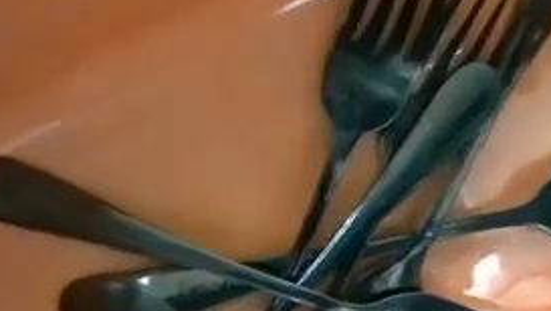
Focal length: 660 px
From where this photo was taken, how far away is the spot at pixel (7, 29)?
163 mm

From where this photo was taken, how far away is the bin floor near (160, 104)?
197 mm

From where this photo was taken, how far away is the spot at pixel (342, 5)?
192 mm

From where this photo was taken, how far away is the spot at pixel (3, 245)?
198 mm

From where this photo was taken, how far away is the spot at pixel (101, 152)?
198 mm

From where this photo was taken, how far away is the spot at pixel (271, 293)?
193 mm

